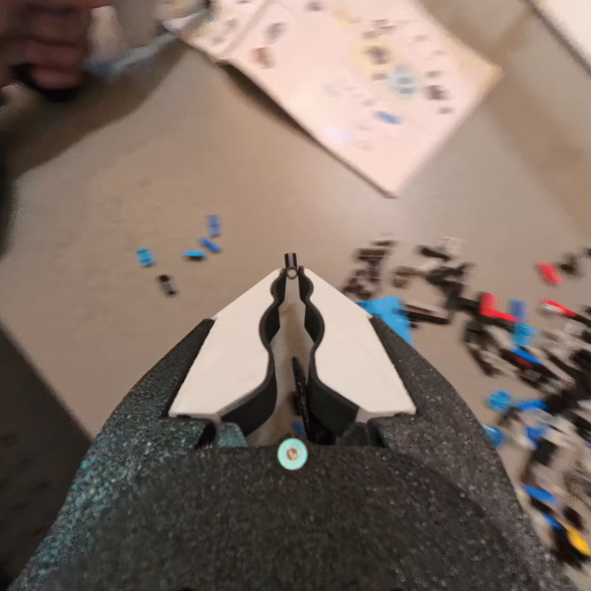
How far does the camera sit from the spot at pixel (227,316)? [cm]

~9.6cm

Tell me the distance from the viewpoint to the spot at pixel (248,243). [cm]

~19.8cm

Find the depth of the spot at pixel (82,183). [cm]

~21.1cm

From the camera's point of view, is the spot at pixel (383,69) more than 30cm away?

No

